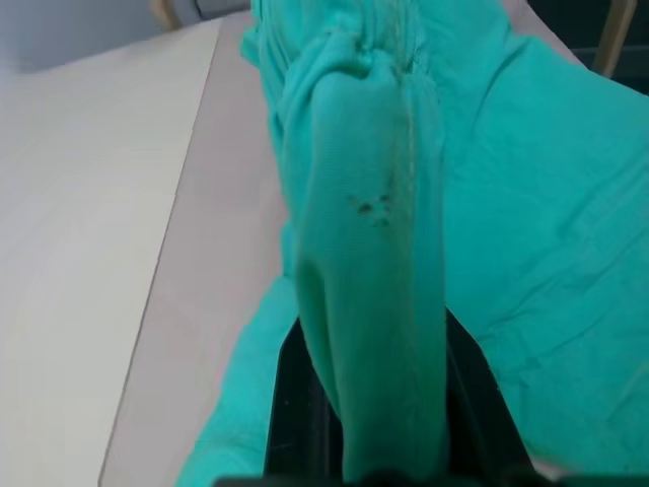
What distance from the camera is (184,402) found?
0.241m

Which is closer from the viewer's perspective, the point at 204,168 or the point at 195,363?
the point at 195,363

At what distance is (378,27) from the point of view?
71 millimetres

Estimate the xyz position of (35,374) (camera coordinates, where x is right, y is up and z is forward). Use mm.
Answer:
(-202, -91, 279)

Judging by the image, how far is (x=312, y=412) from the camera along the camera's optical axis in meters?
0.062

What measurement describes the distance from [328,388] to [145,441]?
21.9cm

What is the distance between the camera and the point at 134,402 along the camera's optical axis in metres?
0.249

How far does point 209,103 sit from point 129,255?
221mm

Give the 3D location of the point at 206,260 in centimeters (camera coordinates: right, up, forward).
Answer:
(-9.0, -1.1, 31.1)

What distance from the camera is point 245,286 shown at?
11.21 inches

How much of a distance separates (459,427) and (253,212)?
28.6 cm

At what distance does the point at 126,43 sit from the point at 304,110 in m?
0.796

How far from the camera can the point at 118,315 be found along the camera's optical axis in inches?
11.64

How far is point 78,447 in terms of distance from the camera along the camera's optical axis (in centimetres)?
23.9

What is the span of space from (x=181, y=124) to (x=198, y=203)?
14.6 centimetres

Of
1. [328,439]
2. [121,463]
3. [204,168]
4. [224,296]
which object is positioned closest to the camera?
[328,439]

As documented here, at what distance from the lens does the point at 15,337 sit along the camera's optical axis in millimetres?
307

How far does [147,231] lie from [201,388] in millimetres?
164

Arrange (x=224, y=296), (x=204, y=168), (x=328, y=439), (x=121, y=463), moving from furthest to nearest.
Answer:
(x=204, y=168), (x=224, y=296), (x=121, y=463), (x=328, y=439)

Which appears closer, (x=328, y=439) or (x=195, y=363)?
(x=328, y=439)

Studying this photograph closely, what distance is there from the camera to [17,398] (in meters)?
0.270

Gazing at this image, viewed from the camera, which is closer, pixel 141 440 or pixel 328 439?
pixel 328 439

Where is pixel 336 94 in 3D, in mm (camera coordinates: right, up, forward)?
(2, 23, 60)
